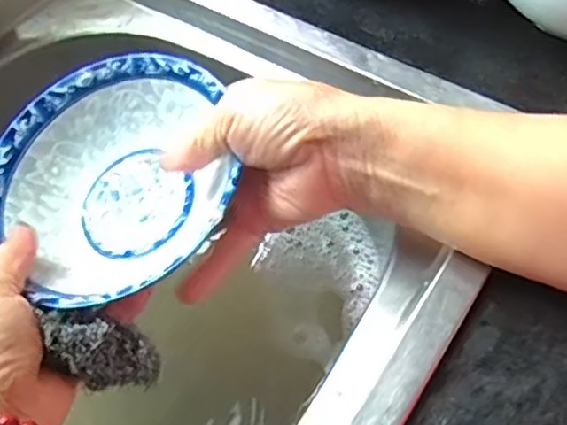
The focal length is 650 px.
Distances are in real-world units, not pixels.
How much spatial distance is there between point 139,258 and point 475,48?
22.9 centimetres

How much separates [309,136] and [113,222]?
137mm

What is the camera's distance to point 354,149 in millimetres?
292

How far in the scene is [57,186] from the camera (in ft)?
1.245

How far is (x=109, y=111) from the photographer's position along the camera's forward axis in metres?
0.385

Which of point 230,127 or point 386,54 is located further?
point 386,54

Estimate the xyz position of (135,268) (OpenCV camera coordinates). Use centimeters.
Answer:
(-7.9, 3.0, 34.8)

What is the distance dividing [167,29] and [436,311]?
0.847ft

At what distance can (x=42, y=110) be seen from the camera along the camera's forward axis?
37.7cm

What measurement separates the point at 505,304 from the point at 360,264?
12.8 centimetres

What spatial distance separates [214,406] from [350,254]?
126mm

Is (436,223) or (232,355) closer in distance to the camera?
(436,223)

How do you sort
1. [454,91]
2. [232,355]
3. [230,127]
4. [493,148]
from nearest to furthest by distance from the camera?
[493,148] < [230,127] < [454,91] < [232,355]

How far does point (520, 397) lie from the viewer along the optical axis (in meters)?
0.271

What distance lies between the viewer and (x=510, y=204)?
27.3 centimetres

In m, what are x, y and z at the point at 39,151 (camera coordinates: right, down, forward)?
(-0.142, -0.035, 0.379)

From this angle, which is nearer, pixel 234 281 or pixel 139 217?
pixel 139 217

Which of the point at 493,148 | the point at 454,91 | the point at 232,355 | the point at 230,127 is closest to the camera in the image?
the point at 493,148

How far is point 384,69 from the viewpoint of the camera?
36.7 centimetres

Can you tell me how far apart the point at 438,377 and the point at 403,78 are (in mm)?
169

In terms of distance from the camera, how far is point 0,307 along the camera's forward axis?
28.5 cm

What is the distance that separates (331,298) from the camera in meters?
0.402

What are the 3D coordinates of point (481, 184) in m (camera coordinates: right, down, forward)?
(0.084, -0.012, 0.276)
